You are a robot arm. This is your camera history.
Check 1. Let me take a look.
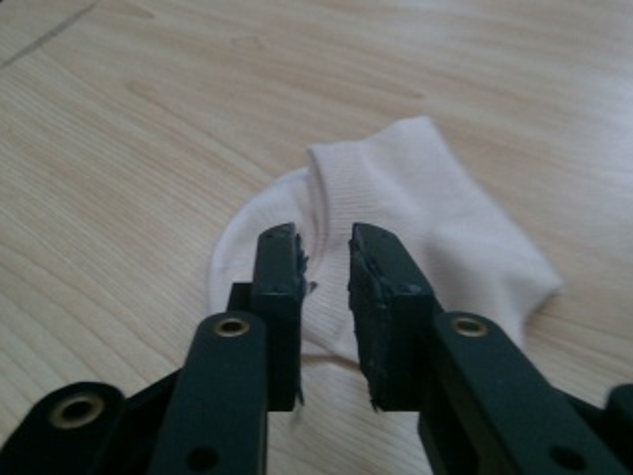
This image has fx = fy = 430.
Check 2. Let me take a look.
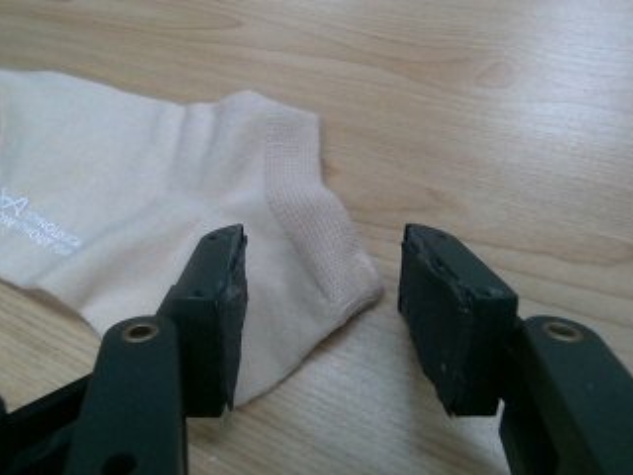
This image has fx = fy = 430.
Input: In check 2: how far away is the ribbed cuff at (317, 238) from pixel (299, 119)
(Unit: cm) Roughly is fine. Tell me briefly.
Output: As the crow flies, pixel (299, 119) to the ribbed cuff at (317, 238) is 5 cm.
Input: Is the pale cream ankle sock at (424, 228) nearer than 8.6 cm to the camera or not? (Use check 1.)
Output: no
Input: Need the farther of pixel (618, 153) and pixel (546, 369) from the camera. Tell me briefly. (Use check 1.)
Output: For pixel (618, 153) versus pixel (546, 369), the deeper object is pixel (618, 153).
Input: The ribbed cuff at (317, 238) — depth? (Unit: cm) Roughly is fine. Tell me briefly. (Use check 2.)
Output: The depth of the ribbed cuff at (317, 238) is 12 cm.
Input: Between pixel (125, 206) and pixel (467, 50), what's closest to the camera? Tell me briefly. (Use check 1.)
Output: Comparing pixel (125, 206) with pixel (467, 50), the nearer to the camera is pixel (125, 206).
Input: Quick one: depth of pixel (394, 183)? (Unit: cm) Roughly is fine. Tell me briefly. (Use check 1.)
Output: The distance from the camera to pixel (394, 183) is 15 cm.
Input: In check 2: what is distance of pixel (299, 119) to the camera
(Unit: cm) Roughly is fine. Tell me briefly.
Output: The depth of pixel (299, 119) is 14 cm.
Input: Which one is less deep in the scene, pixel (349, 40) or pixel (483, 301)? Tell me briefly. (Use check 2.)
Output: For pixel (349, 40) versus pixel (483, 301), closer to the camera is pixel (483, 301).
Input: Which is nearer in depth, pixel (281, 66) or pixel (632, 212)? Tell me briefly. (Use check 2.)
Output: Between pixel (632, 212) and pixel (281, 66), the nearer to the camera turns out to be pixel (632, 212).
